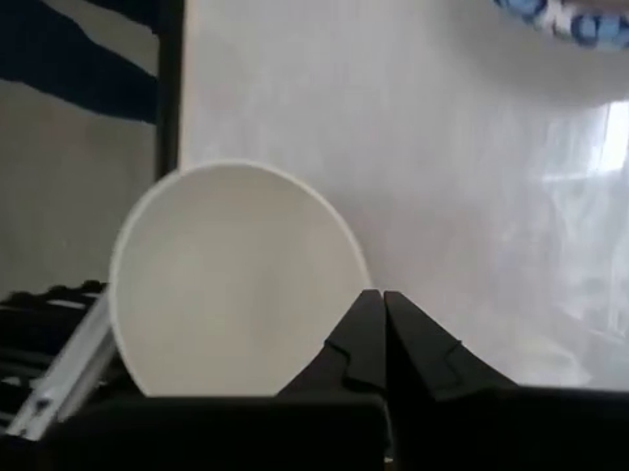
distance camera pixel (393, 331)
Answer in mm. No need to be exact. 81 millimetres
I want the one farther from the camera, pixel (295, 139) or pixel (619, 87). pixel (295, 139)
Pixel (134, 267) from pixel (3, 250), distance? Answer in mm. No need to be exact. 1202 millimetres
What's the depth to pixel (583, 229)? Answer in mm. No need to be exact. 233 millimetres
